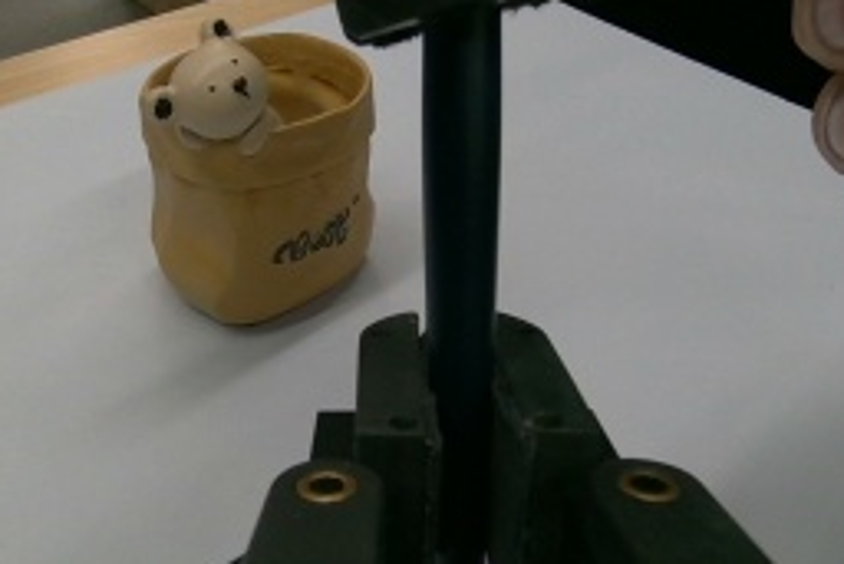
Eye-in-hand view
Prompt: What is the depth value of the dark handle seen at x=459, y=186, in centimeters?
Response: About 7.4 centimeters.

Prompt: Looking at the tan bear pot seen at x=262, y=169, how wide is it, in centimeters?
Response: About 7.2 centimeters.

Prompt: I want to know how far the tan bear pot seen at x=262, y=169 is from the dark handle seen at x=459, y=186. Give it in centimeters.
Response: About 15.5 centimeters.

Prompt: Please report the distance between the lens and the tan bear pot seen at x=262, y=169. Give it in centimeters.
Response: About 21.9 centimeters.

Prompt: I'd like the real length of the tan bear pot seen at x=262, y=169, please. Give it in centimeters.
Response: About 10.3 centimeters.

